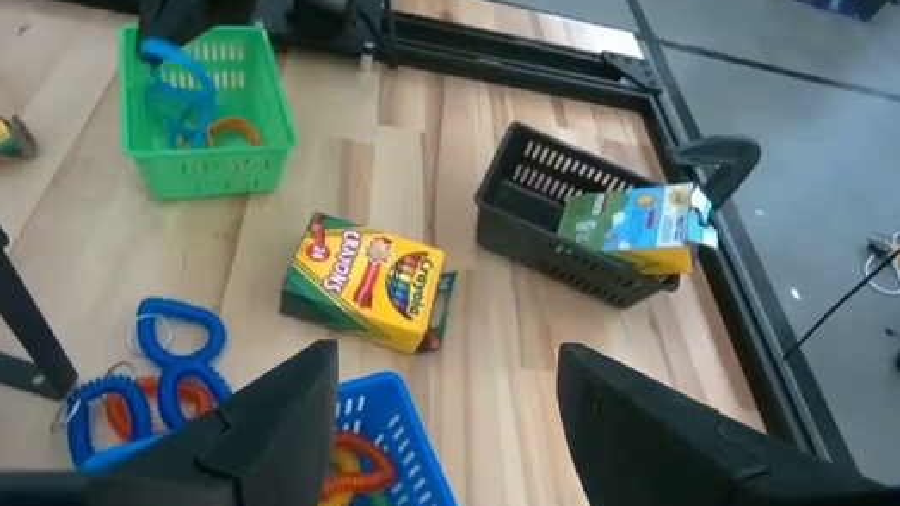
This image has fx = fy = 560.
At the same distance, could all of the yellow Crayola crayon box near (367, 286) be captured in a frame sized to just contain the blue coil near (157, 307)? No.
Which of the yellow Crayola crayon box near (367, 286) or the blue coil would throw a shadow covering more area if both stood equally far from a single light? The yellow Crayola crayon box.
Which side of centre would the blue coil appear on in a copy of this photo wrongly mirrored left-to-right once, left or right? Right.
